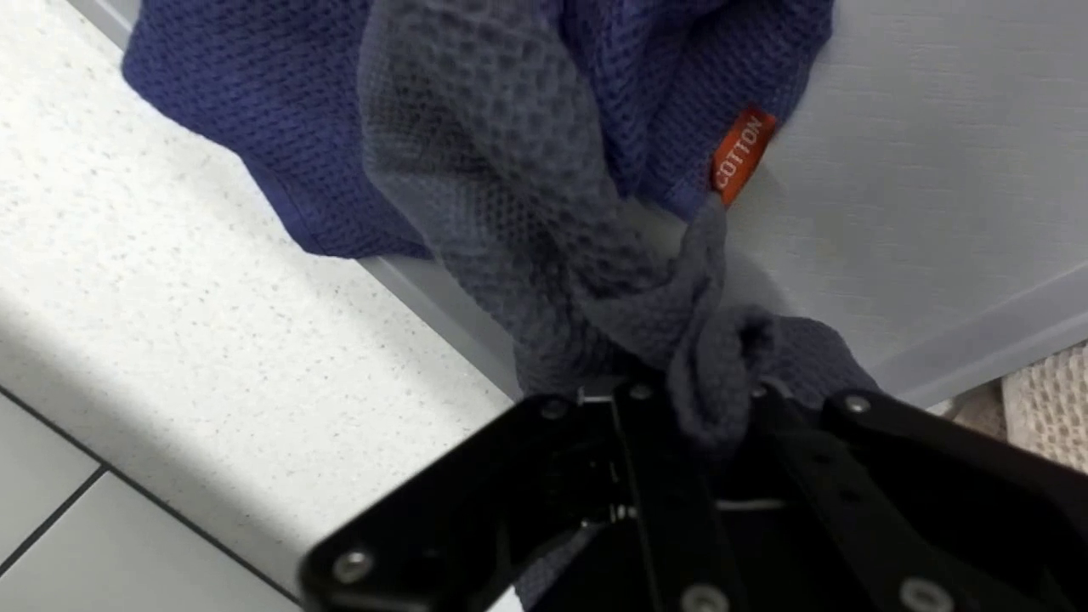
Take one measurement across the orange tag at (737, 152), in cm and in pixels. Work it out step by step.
Actual size ≈ 1.7 cm
Endpoints: (720, 141), (758, 165)
Size in the image = √((758 − 720)² + (165 − 141)²) = 45 px
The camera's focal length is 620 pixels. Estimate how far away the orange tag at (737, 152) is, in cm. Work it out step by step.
Distance = focal length × actual size / size in the image = 620 × 1.7 / 45 = 23.4 cm
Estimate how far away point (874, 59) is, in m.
0.209
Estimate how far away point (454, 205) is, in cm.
14.9
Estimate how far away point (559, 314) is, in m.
0.156
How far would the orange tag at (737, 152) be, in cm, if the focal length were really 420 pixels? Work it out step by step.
Distance = focal length × actual size / size in the image = 420 × 1.7 / 45 = 15.9 cm
